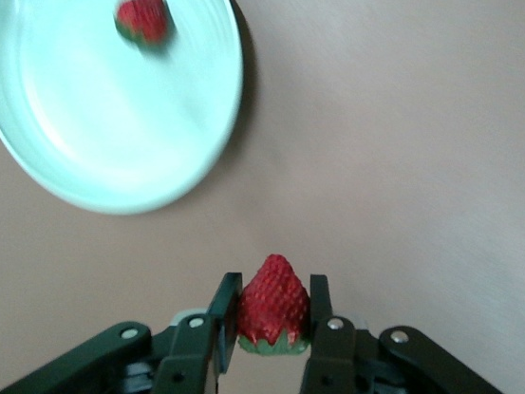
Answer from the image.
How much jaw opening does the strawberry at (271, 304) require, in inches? 1.1 inches
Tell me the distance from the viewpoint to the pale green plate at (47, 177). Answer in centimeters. 26.8 centimeters
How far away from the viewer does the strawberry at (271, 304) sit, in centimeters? 13.3 centimeters
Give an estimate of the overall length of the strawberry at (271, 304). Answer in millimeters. 39 millimeters
